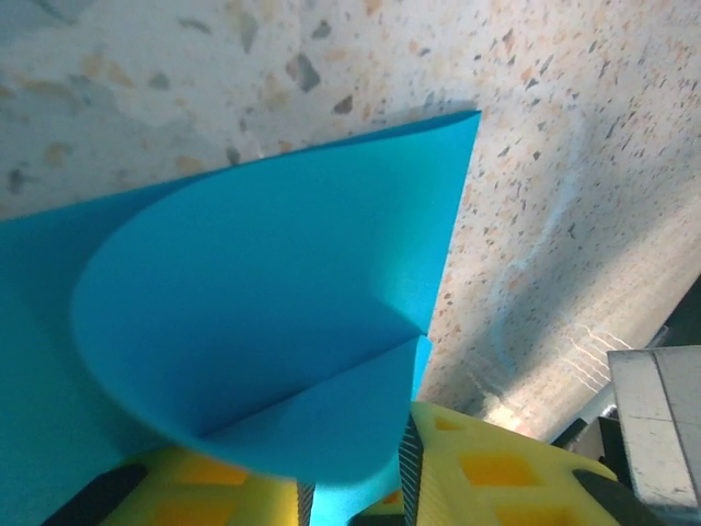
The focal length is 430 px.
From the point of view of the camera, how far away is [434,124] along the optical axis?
0.067 meters

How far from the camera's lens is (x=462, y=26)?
0.200 ft

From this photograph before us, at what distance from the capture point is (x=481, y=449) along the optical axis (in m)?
0.068

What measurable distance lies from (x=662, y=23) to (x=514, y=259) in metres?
0.063

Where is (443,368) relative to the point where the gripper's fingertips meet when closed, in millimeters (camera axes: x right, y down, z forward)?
(27, -2, 36)

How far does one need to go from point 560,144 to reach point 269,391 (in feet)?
0.275

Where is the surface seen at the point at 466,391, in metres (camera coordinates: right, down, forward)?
(0.042, 0.047, 0.156)

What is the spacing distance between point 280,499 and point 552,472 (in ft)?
0.129

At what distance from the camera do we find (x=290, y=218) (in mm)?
59

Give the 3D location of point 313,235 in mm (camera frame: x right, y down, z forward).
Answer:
(-5, -4, 64)

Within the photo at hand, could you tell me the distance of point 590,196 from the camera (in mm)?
128

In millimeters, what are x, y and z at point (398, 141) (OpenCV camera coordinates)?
(7, -18, 63)

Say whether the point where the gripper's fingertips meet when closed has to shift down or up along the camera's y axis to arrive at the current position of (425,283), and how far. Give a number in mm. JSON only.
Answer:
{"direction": "up", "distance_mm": 30}

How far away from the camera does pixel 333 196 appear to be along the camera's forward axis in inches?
2.44

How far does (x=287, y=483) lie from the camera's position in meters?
0.067

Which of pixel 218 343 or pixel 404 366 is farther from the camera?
pixel 404 366

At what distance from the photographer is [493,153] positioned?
83 mm

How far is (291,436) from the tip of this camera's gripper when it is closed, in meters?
0.025

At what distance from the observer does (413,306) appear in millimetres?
94

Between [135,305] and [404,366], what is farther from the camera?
[404,366]

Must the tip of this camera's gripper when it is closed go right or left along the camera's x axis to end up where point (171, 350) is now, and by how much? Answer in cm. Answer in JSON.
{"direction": "left", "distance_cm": 2.6}

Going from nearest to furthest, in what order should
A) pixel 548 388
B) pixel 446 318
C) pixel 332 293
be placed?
pixel 332 293 → pixel 446 318 → pixel 548 388

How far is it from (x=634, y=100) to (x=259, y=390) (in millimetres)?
117

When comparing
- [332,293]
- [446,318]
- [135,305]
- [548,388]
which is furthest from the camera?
[548,388]

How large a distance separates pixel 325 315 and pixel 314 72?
0.134 ft

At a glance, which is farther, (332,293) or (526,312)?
(526,312)
